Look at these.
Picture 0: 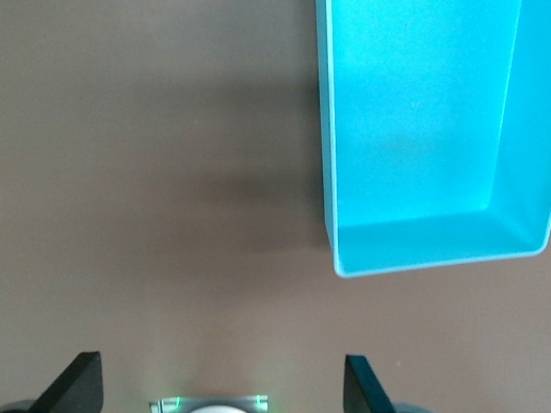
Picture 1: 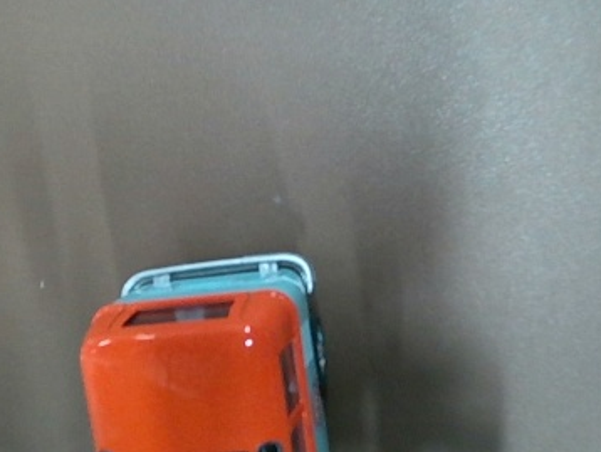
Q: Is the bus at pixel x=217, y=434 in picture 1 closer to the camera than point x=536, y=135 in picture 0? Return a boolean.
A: true
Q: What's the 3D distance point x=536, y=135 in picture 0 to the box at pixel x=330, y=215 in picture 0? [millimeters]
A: 237 millimetres
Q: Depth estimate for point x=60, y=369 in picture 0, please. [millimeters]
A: 624 millimetres
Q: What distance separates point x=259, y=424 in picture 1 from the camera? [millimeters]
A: 124 millimetres
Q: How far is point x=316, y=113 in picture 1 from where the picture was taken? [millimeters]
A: 172 millimetres
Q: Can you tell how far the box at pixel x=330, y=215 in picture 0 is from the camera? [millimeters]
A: 461 millimetres
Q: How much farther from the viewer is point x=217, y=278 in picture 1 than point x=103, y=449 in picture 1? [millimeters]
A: 28 millimetres
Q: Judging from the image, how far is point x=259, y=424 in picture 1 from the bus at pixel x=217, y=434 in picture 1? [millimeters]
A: 8 millimetres
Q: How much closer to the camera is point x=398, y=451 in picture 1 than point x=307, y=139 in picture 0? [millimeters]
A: 325 millimetres
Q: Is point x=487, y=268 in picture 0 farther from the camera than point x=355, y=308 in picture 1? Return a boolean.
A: true
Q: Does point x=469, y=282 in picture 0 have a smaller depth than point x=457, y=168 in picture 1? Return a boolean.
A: false
